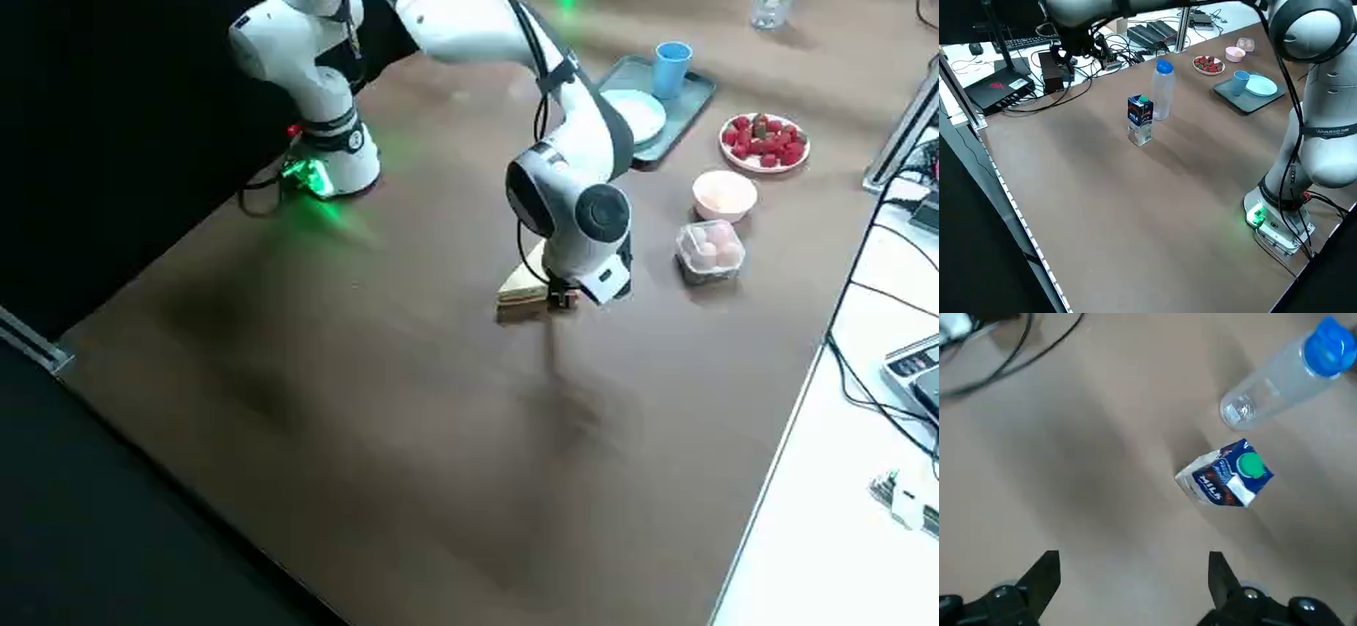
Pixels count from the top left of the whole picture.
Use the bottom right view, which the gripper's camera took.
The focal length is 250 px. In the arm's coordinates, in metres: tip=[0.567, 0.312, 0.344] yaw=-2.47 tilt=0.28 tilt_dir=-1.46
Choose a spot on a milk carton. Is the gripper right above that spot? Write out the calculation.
Milk carton: pixel (1224, 474)
Spot straight below the gripper: (1120, 518)
Offset right in the image ≈ 0.129 m
Offset up in the image ≈ 0.067 m
Image right, in the arm's axes = (cos(yaw), sin(yaw)) = (cos(-2.47), sin(-2.47)) = (-0.783, -0.622)
Image up, in the arm's axes = (-sin(yaw), cos(yaw)) = (0.622, -0.783)
Move = offset right * image right + offset up * image up = 0.129 * (-0.783, -0.622) + 0.067 * (0.622, -0.783) = (-0.059, -0.133) m
Goal = tip + move = (0.567, 0.312) + (-0.059, -0.133) = (0.508, 0.179) m
Length of the move = sqrt((-0.059)^2 + (-0.133)^2) = 0.145 m
Lined up (within 0.02 m)? 0.145 >= 0.02, so no
